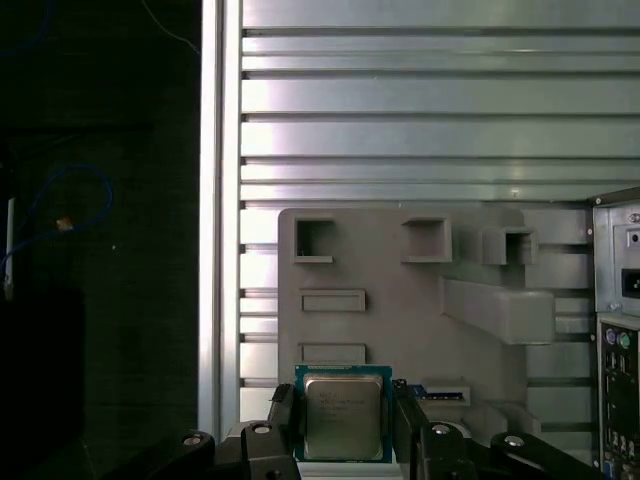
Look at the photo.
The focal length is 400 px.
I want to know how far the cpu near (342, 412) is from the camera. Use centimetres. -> 14.9 centimetres.
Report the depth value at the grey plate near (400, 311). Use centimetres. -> 34.6 centimetres.
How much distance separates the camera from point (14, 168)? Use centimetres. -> 115.0 centimetres.
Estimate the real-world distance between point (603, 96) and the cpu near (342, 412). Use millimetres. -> 383 millimetres.
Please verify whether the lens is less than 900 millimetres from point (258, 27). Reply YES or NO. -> YES.
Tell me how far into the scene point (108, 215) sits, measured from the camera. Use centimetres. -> 121.0 centimetres.
